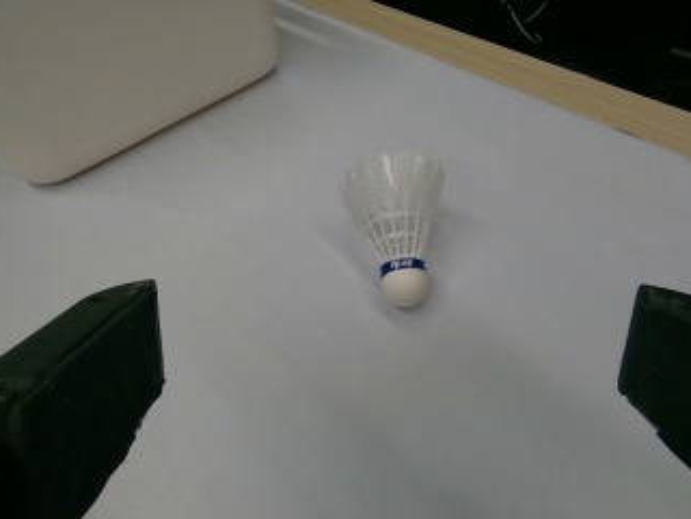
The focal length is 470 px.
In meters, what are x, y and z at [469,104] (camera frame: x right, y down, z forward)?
(0.102, -0.127, 0.385)

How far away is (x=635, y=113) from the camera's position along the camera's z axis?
1.319 feet

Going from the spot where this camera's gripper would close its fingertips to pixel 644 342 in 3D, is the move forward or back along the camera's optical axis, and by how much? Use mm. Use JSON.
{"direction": "back", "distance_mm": 34}

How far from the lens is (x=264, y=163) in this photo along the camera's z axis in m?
0.35

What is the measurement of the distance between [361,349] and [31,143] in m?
0.26

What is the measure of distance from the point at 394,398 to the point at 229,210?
0.558ft

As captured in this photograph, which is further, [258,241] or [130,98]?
[130,98]

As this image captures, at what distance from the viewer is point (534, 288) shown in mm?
263

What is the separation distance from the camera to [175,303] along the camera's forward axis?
0.27 meters

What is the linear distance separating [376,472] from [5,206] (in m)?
0.32

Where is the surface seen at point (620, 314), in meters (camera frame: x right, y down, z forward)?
(0.146, 0.029, 0.248)

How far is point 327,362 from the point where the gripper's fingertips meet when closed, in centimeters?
13.7

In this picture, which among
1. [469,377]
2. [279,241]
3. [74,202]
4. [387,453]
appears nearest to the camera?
[387,453]

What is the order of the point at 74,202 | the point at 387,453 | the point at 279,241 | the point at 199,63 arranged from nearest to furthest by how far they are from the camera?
the point at 387,453 < the point at 279,241 < the point at 74,202 < the point at 199,63

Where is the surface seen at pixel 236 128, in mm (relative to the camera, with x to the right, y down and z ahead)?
(-88, -106, 379)

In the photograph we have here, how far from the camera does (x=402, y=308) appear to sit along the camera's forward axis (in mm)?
256

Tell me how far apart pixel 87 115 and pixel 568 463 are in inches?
14.00

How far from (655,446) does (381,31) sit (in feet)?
1.56

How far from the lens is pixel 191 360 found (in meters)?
0.25

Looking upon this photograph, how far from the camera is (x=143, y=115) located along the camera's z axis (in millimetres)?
354

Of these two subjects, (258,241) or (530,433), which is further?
(258,241)

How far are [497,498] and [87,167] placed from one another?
34.2 cm

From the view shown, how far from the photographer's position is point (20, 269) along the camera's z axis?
295mm

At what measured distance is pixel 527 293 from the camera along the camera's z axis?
0.26 m

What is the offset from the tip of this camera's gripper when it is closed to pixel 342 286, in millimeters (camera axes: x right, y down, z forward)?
(-10, 9, 159)

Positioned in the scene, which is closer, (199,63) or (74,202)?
(74,202)

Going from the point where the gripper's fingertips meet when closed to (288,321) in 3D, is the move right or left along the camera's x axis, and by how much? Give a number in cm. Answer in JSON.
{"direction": "left", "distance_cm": 4.0}
